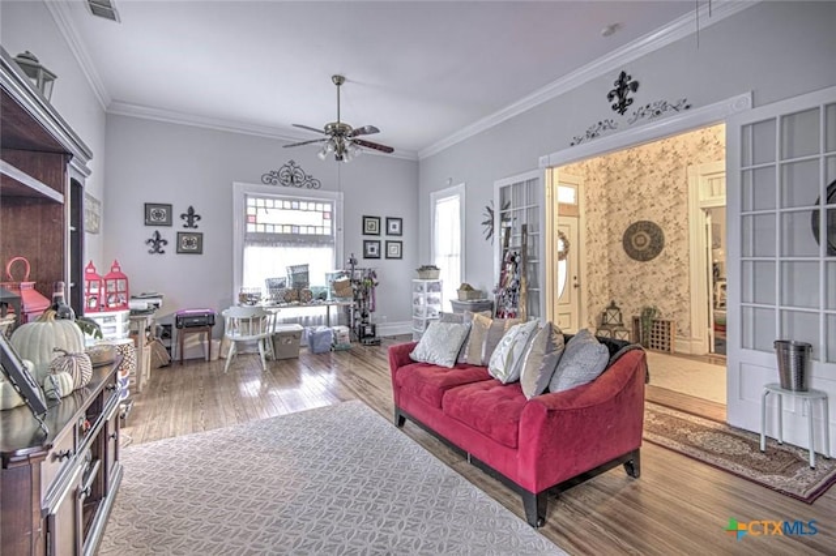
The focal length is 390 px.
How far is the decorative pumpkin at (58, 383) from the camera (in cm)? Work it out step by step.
Endpoints: (42, 385), (74, 385)
Physical size: about 11.6 cm
Size in pixels = 74 - 42 = 32 px
Depth = focal length * physical size / size in pixels = 390 * 11.6 / 32 = 141.4 cm
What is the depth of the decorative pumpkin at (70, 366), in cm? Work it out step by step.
Endpoints: (50, 369), (93, 369)
Physical size: about 17.2 cm
Size in pixels = 93 - 50 = 43 px
Depth = focal length * physical size / size in pixels = 390 * 17.2 / 43 = 156.0 cm
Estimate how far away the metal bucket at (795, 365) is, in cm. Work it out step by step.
Endpoints: (793, 340), (793, 391)
Physical size: about 34.1 cm
Size in pixels = 391 - 340 = 51 px
Depth = focal length * physical size / size in pixels = 390 * 34.1 / 51 = 260.8 cm
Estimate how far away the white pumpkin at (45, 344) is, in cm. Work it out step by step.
Endpoints: (22, 359), (74, 321)
Physical size: about 25.6 cm
Size in pixels = sqrt((74 - 22)^2 + (359 - 321)^2) = 64 px
Depth = focal length * physical size / size in pixels = 390 * 25.6 / 64 = 156.0 cm
